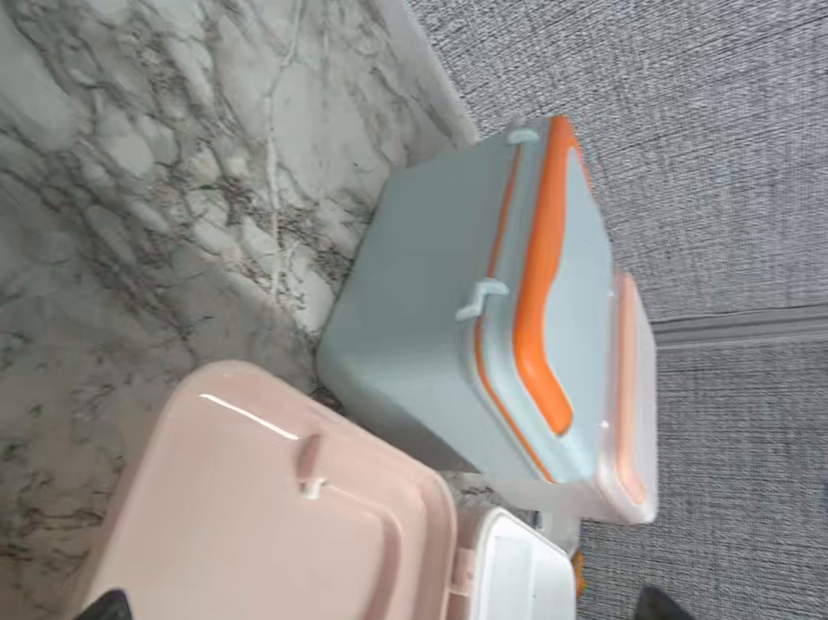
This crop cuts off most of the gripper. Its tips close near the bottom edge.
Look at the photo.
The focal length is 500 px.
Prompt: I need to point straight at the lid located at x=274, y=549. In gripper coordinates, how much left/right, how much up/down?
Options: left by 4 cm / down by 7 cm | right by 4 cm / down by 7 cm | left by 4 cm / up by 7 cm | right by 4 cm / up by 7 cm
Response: left by 4 cm / down by 7 cm

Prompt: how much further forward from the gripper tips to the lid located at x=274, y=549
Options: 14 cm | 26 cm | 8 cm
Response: 8 cm

